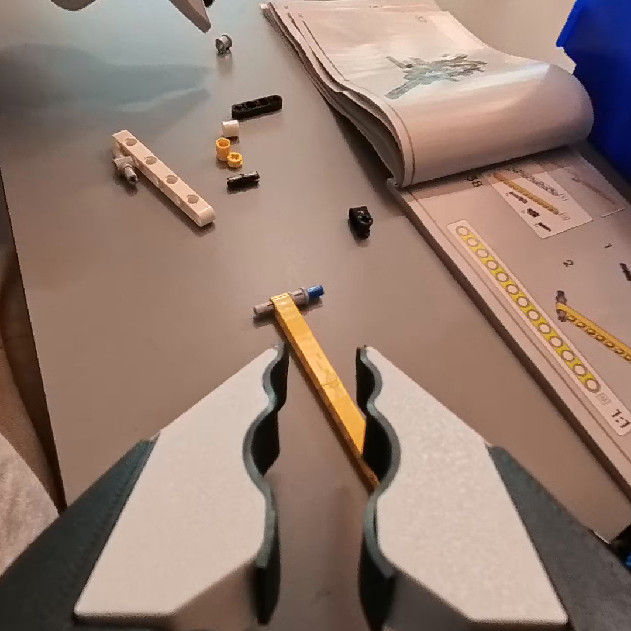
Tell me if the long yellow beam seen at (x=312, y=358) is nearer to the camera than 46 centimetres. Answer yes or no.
yes
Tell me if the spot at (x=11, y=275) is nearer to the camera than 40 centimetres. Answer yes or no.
yes
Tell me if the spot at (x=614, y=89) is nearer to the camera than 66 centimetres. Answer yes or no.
yes
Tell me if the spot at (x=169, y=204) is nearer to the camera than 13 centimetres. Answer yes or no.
no
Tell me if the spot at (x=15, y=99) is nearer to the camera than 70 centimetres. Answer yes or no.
yes
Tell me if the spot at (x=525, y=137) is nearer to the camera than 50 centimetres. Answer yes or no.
yes
